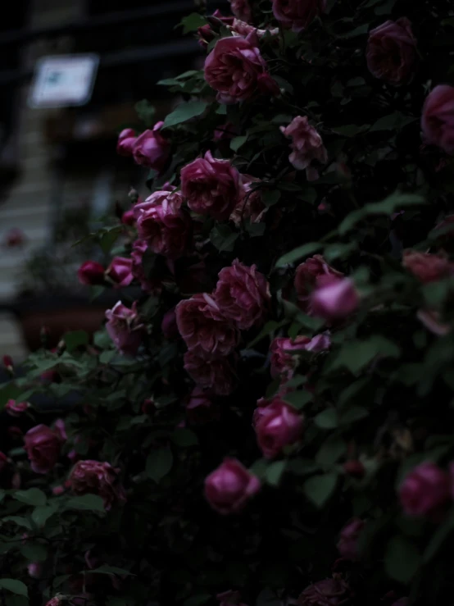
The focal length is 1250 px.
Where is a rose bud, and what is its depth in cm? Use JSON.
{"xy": [230, 487], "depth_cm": 98.6}
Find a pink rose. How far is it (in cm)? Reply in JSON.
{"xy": [238, 70], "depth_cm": 120.4}
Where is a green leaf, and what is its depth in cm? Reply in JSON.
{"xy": [381, 208], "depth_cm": 99.0}
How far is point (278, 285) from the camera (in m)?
1.245
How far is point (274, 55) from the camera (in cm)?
130.3
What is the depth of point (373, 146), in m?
1.309
